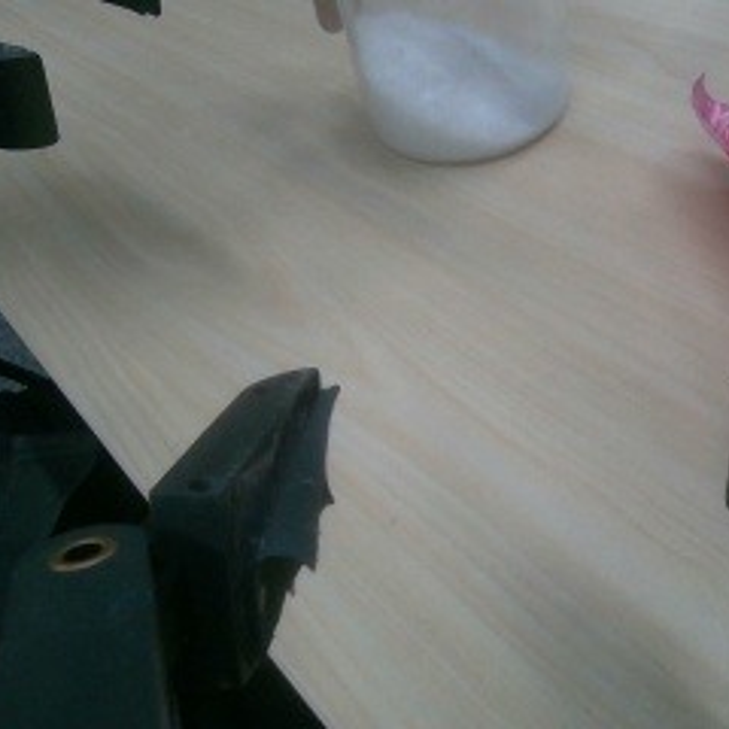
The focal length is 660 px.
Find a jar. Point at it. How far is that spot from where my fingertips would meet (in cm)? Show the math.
Where the fingertips would meet: at (518, 402), depth ≈ 11.2 cm
Jar: at (457, 59), depth ≈ 21.2 cm
Forward = object depth - fingertip depth = 21.2 - 11.2 = 10.0 cm
Right of the fingertips ≈ -1.2 cm
Down from the fingertips ≈ -10.5 cm
Straight-line distance = √(forward² + right² + down²) = √(10.0² + (-1.2)² + (-10.5)²) = 14.5 cm
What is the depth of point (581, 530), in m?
0.150
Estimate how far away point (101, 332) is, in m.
0.215
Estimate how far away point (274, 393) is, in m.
0.090
